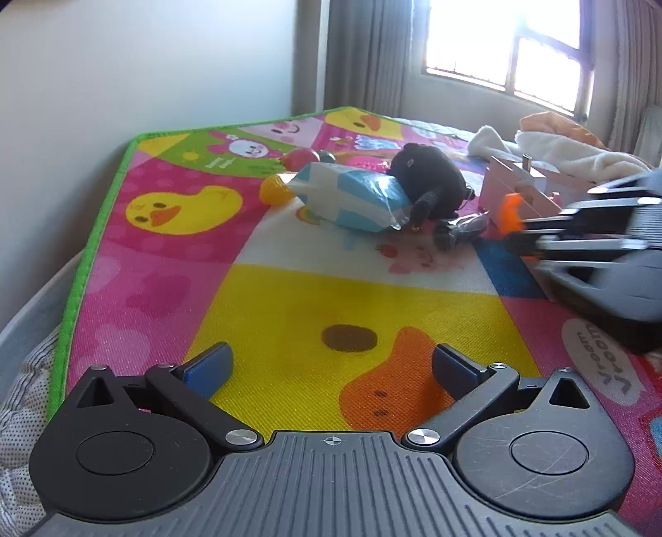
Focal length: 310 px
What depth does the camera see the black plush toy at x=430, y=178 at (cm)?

Roughly 27.1 cm

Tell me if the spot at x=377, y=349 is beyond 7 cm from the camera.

Yep

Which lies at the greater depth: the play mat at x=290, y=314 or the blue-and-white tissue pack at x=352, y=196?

The blue-and-white tissue pack

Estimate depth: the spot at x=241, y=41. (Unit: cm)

Roughly 59.7 cm

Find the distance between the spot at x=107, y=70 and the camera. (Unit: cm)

Roughly 25.9 cm

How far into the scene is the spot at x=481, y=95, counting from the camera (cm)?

Roughly 169.2 cm

